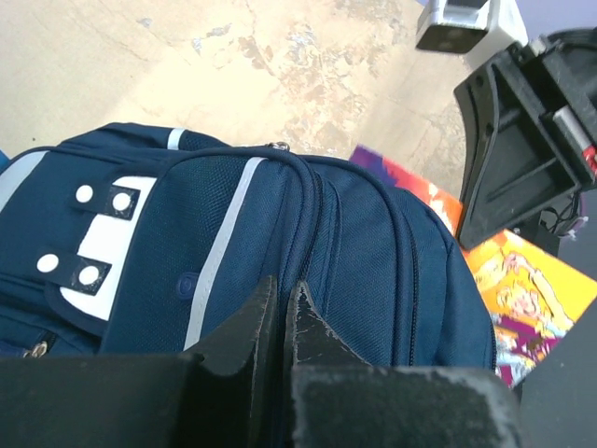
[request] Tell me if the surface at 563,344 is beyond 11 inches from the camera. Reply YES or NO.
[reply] YES
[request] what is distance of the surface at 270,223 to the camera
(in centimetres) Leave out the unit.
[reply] 16.5
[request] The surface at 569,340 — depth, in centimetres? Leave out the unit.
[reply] 47.0
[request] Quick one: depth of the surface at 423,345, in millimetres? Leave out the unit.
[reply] 162
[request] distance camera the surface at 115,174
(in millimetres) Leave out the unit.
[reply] 263
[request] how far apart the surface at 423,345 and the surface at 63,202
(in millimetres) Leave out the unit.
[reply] 259
